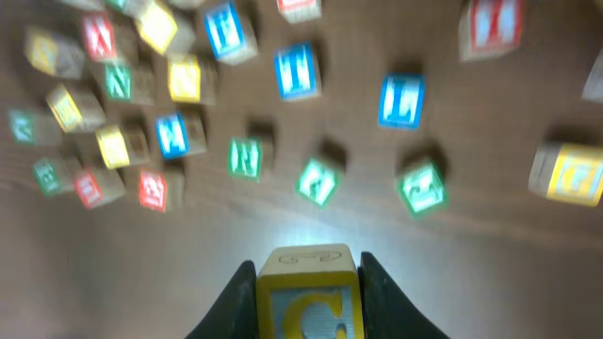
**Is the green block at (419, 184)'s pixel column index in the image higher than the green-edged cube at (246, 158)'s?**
yes

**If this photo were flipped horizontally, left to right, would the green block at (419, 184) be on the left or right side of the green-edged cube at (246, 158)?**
left

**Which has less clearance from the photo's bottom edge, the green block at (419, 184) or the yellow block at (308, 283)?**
the yellow block

